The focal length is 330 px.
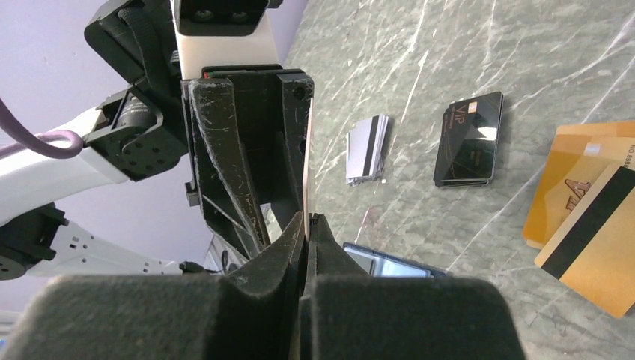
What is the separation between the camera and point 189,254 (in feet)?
2.852

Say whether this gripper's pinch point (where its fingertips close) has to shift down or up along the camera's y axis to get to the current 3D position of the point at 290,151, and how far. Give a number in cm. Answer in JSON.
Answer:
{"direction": "up", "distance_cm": 3.5}

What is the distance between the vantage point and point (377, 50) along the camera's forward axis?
508 mm

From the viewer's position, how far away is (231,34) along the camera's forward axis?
0.184 m

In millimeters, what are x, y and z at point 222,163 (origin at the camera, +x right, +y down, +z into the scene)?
(-55, -8, 176)

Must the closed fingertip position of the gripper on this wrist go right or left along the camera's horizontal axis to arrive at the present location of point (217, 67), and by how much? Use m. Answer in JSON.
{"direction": "left", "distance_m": 0.054}

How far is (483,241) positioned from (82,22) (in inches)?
32.06

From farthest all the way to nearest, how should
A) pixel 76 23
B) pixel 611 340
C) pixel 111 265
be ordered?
pixel 76 23 → pixel 111 265 → pixel 611 340

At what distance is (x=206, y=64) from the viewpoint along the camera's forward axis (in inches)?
7.21

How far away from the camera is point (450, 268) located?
303mm

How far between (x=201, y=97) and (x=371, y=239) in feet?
0.942

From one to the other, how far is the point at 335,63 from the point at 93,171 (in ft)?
1.460

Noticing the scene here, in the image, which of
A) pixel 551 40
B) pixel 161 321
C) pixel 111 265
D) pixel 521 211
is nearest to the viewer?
pixel 161 321

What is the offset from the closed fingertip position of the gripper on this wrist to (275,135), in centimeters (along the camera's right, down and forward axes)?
(-2.4, -4.5, 5.2)

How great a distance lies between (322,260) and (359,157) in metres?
0.362

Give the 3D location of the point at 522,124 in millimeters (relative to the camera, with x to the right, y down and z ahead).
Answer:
(177, -48, 288)

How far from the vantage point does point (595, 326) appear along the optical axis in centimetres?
20.9

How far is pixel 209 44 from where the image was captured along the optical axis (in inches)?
7.12

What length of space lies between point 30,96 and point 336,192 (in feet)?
2.110

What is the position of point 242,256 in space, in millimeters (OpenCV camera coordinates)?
(-51, 50, 206)

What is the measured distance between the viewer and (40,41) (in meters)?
0.626

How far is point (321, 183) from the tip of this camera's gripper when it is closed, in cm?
37.8

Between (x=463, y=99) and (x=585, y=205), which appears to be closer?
(x=585, y=205)

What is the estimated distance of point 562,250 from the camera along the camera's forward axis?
0.225 meters

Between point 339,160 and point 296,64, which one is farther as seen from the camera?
point 296,64

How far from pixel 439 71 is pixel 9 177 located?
0.450 metres

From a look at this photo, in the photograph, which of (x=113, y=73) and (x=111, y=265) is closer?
(x=111, y=265)
